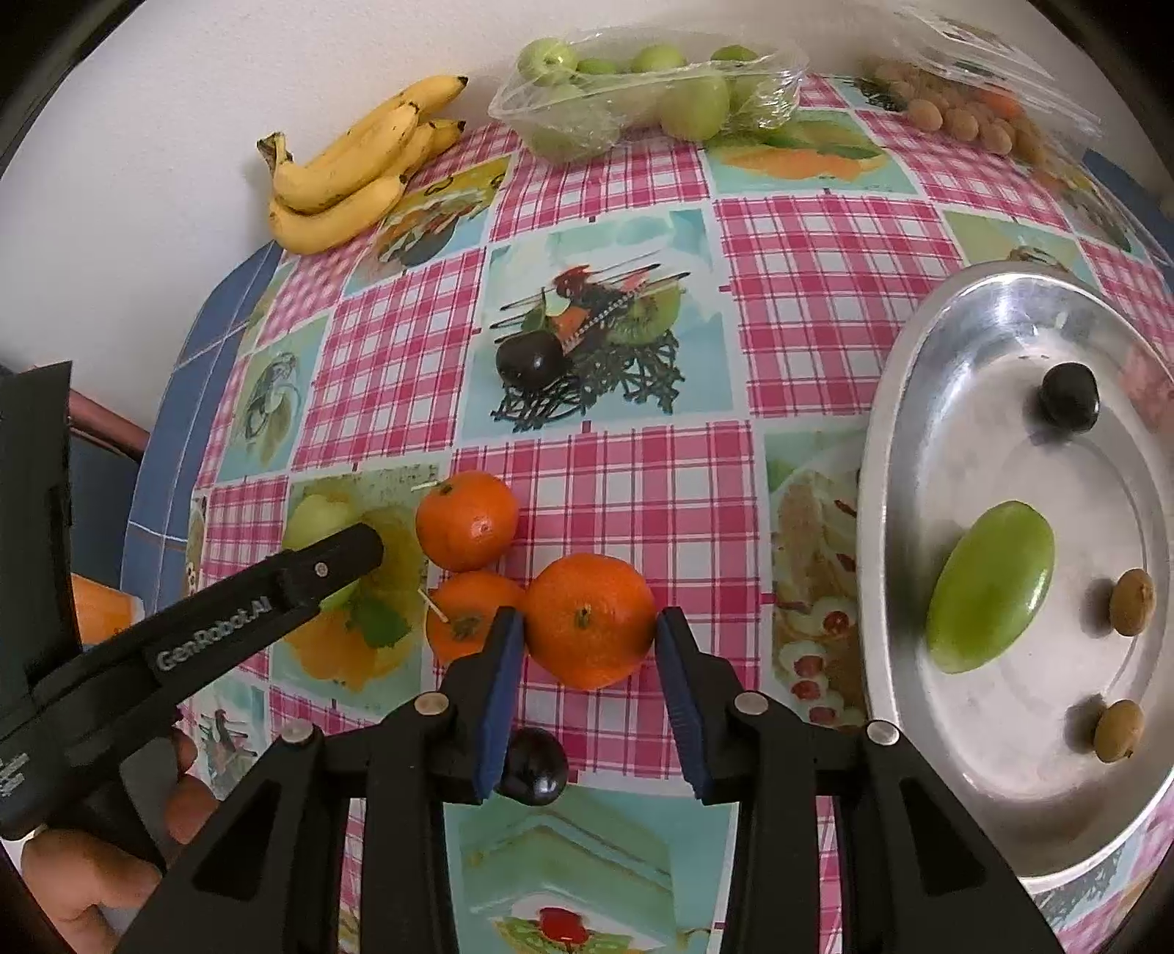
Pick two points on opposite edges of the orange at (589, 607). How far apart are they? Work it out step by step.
Physical size ≈ 3.7 cm
Opposite edges: (583, 553), (598, 688)
Size in pixels = sqrt((598 - 583)^2 + (688 - 553)^2) = 136 px
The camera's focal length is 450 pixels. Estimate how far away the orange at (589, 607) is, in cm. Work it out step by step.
Depth = focal length * physical size / size in pixels = 450 * 3.7 / 136 = 12.2 cm
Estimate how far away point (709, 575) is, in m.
0.140
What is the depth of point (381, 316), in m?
0.231
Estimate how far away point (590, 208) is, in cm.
19.9
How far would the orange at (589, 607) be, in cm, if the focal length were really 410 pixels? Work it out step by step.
Depth = focal length * physical size / size in pixels = 410 * 3.7 / 136 = 11.2 cm
